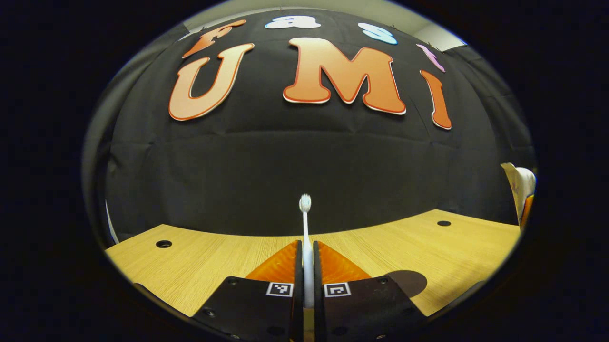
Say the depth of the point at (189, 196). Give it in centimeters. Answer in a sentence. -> The depth of the point at (189, 196) is 34.1 cm.
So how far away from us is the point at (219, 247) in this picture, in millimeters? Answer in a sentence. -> The range from the camera to the point at (219, 247) is 297 mm.
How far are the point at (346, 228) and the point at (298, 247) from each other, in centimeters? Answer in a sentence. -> A straight line from the point at (346, 228) to the point at (298, 247) would be 33.8 cm long.
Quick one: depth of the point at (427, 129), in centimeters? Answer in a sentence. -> The point at (427, 129) appears at a camera distance of 39.0 cm.
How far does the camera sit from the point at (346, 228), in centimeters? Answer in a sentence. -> The distance between the lens and the point at (346, 228) is 40.7 cm.
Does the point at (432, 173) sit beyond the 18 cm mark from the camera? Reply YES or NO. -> YES
